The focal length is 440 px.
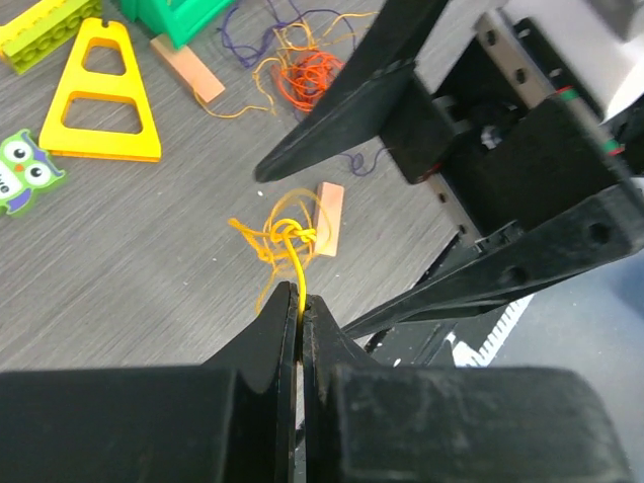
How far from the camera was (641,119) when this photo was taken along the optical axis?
0.22 meters

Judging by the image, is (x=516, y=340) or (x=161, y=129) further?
(x=516, y=340)

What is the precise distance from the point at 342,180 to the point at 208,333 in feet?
0.70

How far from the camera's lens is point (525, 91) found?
17.0 cm

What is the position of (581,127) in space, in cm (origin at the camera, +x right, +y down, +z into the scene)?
(8.8, -3.9, 14.9)

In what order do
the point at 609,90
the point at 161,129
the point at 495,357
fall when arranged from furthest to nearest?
the point at 495,357 > the point at 161,129 > the point at 609,90

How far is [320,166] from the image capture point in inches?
18.45

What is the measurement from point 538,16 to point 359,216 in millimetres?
326

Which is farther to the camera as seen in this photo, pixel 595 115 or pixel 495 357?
pixel 495 357

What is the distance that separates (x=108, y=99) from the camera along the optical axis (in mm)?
384

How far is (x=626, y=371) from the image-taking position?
63.0cm

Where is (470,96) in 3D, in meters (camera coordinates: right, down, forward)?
(0.068, -0.066, 0.202)

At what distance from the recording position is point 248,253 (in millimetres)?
424

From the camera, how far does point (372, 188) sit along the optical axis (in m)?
0.49

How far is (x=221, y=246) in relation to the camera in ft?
1.36

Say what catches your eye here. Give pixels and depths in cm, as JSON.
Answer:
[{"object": "owl tile", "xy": [5, 180], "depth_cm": 33.2}]

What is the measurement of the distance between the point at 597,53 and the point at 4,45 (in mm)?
398

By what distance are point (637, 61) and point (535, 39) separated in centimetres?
3.7
